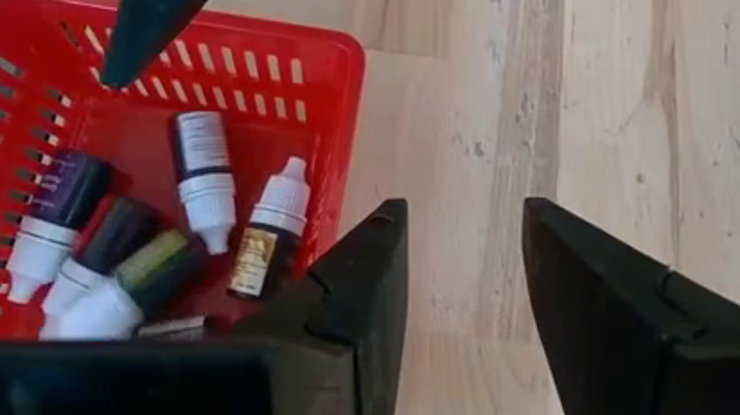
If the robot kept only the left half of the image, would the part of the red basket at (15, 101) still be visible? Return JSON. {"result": "yes"}
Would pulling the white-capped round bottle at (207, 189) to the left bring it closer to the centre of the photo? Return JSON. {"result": "no"}
